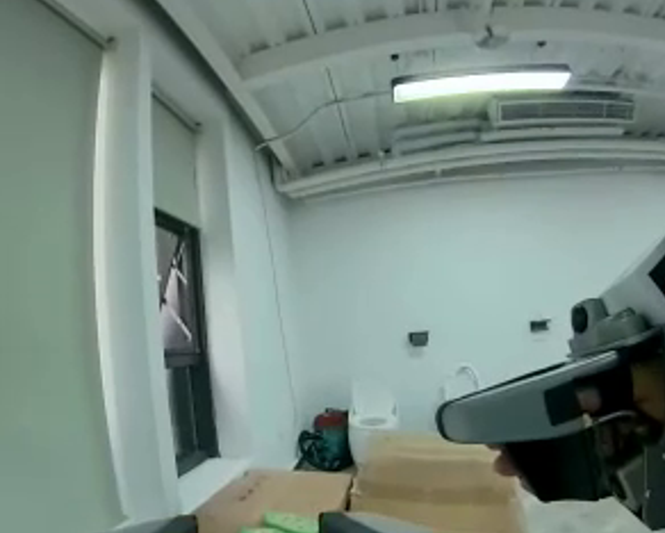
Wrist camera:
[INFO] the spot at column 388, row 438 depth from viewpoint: 130 centimetres.
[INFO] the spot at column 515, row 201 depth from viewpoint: 320 centimetres.
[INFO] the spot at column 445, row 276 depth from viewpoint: 316 centimetres.
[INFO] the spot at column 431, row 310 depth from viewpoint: 312 centimetres.
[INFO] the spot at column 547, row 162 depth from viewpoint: 314 centimetres.
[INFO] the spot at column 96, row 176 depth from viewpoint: 115 centimetres.
